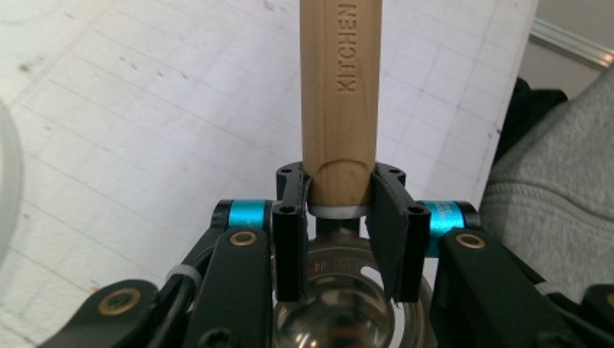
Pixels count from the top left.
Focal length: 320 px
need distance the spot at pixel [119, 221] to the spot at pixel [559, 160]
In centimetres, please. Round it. About 26cm.
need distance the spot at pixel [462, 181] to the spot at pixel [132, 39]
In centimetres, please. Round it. About 21cm.
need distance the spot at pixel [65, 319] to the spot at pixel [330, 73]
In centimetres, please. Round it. About 15cm.
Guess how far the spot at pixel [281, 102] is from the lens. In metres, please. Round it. That's 0.18m.
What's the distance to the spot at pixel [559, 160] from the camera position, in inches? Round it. It's about 8in away.
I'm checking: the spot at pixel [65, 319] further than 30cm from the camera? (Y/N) N
